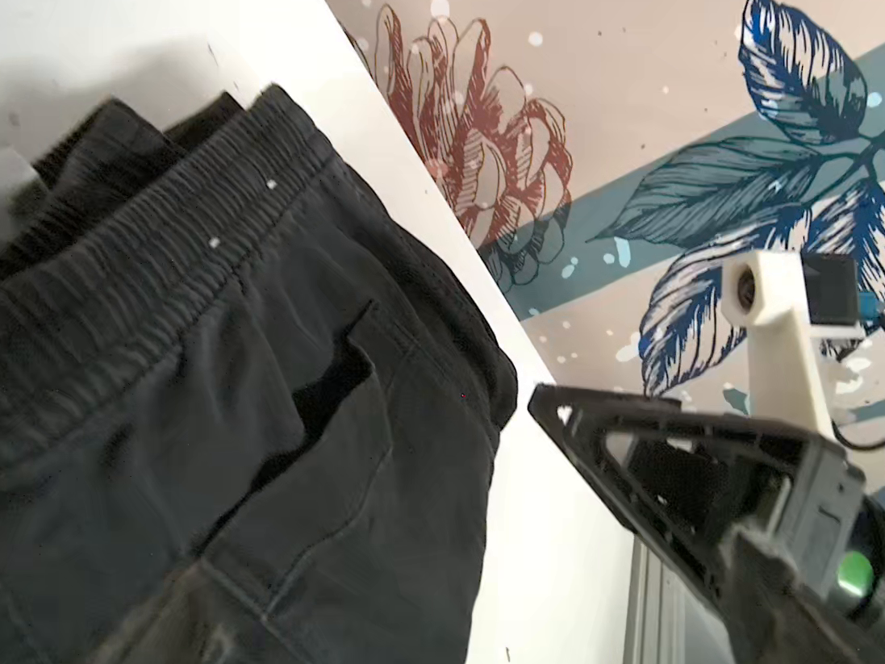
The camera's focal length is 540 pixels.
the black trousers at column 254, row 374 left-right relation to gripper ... left
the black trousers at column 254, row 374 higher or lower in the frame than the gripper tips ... higher
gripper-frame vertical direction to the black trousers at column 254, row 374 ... down
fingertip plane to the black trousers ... 10.8 cm
